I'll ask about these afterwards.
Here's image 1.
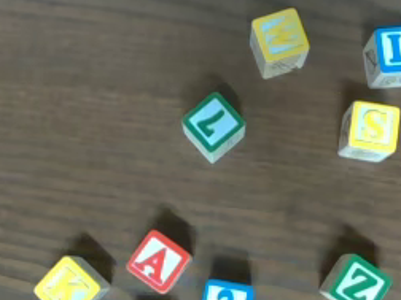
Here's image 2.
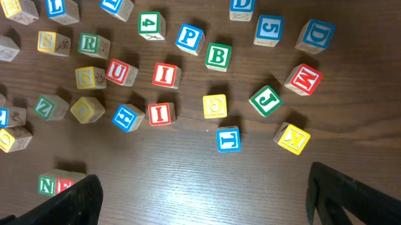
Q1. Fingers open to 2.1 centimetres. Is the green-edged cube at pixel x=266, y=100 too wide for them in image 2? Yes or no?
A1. yes

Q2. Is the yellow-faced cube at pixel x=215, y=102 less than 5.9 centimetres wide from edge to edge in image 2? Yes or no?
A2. yes

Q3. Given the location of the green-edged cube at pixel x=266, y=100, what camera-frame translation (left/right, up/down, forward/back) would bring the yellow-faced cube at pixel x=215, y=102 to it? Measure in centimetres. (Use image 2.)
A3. 6.5 centimetres to the right, 0.2 centimetres up, 1.0 centimetres back

